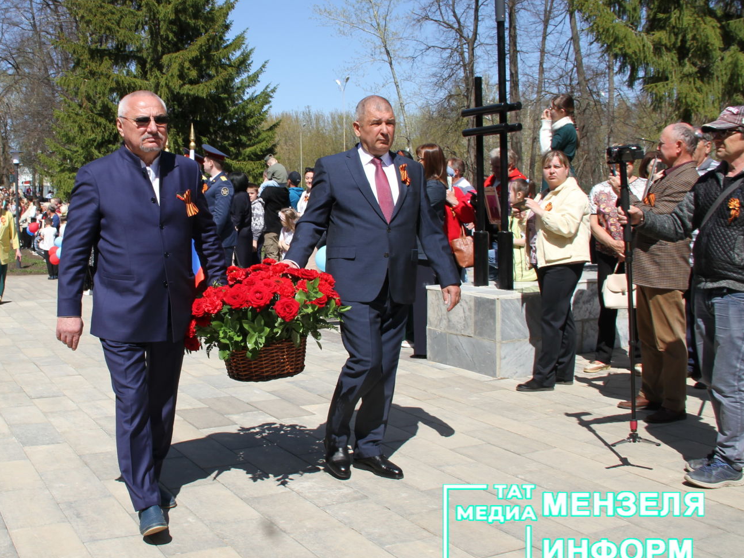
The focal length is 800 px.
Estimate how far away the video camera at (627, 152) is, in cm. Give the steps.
Edges: (606, 155), (644, 151)
True size ~ 23.8 cm
Apparent size = sqrt((644 - 606)**2 + (155 - 151)**2) = 38 px
Depth = focal length * true size / apparent size = 800 * 23.8 / 38 = 501.1 cm
